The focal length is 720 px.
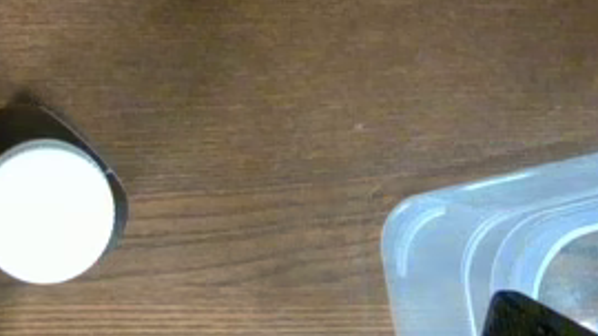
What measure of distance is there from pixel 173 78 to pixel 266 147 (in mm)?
44

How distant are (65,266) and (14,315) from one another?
0.373ft

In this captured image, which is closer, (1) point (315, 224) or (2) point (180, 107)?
(2) point (180, 107)

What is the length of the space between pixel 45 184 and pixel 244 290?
143 mm

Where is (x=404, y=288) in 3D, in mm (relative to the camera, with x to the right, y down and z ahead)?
(38, 46, 301)

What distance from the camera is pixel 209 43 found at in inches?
10.57

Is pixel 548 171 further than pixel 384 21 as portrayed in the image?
Yes

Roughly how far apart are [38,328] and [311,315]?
0.103m

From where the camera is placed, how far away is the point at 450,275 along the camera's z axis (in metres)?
0.307

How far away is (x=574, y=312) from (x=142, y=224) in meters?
0.178

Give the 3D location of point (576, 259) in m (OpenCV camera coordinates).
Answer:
(0.108, 0.035, 0.324)

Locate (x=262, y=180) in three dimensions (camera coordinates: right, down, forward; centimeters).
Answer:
(-1.5, 0.4, 27.9)

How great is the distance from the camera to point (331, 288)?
0.292m

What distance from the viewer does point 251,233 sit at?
280 millimetres

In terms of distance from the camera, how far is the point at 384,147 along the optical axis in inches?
11.60

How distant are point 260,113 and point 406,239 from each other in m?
0.076

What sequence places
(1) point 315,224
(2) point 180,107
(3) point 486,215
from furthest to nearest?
(3) point 486,215 > (1) point 315,224 > (2) point 180,107

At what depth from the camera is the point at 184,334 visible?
0.899 ft

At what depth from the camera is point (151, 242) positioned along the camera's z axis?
26.7 centimetres

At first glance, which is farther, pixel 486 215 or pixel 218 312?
pixel 486 215

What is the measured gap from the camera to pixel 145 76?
10.29 inches

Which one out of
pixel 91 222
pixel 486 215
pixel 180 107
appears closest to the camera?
pixel 91 222

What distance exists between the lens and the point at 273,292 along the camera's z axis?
28.4 centimetres
